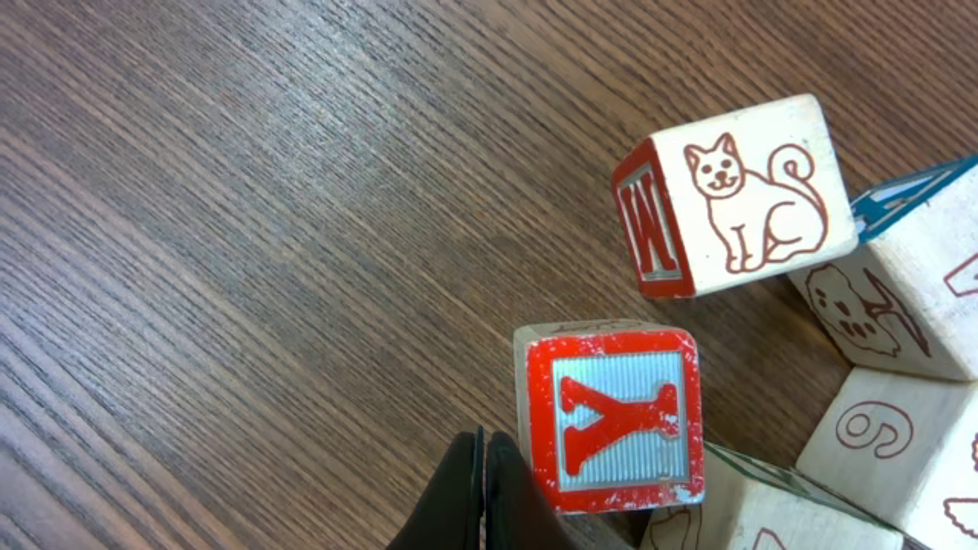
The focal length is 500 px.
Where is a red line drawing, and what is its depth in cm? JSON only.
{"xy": [775, 236], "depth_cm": 8.5}
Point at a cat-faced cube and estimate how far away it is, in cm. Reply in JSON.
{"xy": [891, 297], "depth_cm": 8.9}
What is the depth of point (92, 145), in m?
0.116
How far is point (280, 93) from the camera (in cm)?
11.6
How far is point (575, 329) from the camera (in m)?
0.093
